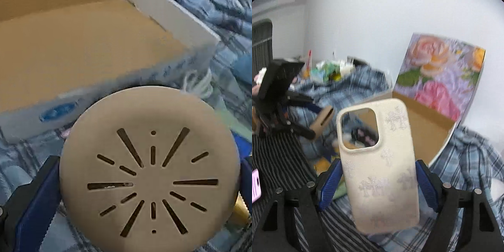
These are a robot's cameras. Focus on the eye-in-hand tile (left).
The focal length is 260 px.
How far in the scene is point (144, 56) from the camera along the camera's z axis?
0.288 meters

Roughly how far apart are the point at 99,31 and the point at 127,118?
231mm

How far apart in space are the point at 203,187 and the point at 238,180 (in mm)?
17

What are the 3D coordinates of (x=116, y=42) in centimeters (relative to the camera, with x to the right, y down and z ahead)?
(-1.3, -9.6, 29.6)

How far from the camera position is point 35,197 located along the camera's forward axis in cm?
8.8

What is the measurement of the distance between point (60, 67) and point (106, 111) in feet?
0.547

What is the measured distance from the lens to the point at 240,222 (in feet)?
0.555

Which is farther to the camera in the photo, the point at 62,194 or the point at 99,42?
the point at 99,42

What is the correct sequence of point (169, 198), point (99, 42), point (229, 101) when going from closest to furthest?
point (169, 198) < point (229, 101) < point (99, 42)

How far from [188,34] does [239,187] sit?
242 mm

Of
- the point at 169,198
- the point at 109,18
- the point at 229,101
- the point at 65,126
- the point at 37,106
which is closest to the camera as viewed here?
the point at 169,198

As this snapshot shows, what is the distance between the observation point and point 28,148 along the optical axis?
19.2cm

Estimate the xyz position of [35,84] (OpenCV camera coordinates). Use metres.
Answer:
(-0.086, -0.036, 0.235)

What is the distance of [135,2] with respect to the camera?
13.91 inches

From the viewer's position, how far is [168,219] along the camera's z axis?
0.107m

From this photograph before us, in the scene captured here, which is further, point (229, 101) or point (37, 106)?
point (229, 101)

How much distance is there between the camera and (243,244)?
0.150 m

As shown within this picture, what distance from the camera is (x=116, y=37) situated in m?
0.302

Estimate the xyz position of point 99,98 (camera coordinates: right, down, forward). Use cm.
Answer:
(-2.1, -2.1, 20.8)

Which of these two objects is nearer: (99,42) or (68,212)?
(68,212)

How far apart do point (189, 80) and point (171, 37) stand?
0.305 ft

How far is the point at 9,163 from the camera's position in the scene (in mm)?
169
